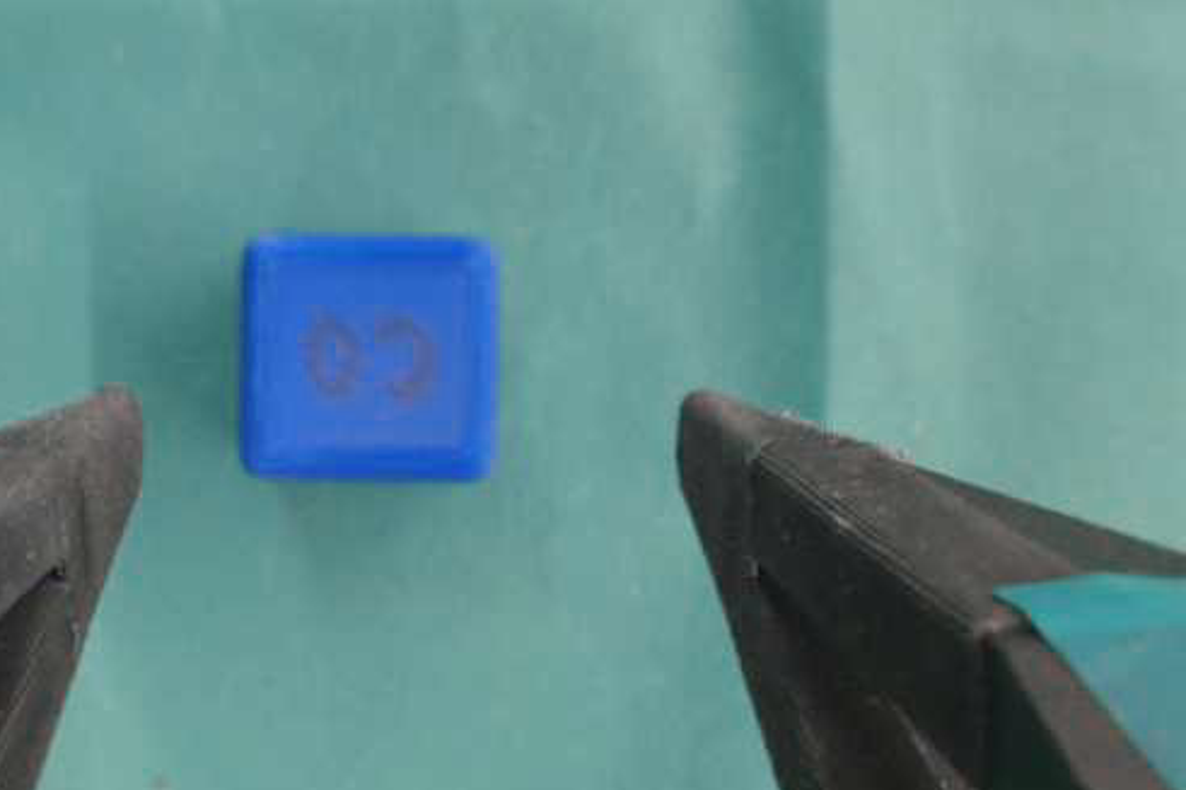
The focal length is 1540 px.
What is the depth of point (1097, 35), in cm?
28.5
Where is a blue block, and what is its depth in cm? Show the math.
Pixel: (368, 353)
Endpoints: (240, 357), (496, 357)
Span in pixels = 496 − 240 = 256 px
True span ≈ 4.0 cm
Depth = focal length × true span / span in pixels = 1540 × 4.0 / 256 = 24.1 cm
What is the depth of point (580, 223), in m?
0.283
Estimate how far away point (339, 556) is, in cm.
28.2
